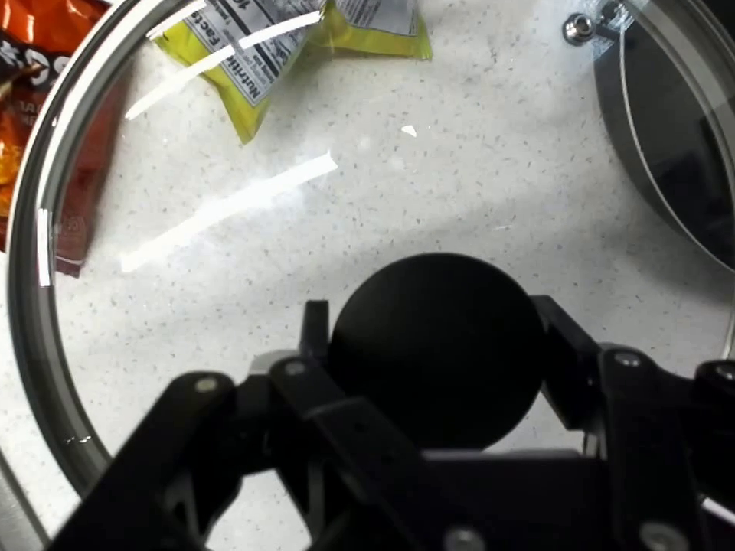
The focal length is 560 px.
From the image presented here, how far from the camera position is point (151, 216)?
307 millimetres

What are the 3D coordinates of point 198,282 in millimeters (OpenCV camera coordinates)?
(-99, 4, 320)

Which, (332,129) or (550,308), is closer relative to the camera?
(550,308)

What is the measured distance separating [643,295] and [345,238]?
0.182 metres

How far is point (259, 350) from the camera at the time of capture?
0.334m

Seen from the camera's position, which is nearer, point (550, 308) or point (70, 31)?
point (550, 308)

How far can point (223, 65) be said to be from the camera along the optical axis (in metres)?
0.234

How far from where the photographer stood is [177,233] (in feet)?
1.019

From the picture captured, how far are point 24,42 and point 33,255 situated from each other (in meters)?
0.124

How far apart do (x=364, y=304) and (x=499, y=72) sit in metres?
0.208

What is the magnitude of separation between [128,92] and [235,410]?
237mm

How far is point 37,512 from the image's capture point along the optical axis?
35.1cm

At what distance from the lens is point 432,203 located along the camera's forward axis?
320 mm

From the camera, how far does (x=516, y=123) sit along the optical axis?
1.025 feet

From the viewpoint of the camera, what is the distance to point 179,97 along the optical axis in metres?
0.291

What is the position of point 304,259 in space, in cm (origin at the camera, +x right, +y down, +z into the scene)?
(-3.7, -1.0, 32.2)

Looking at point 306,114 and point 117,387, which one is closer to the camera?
point 306,114

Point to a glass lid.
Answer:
(381,200)
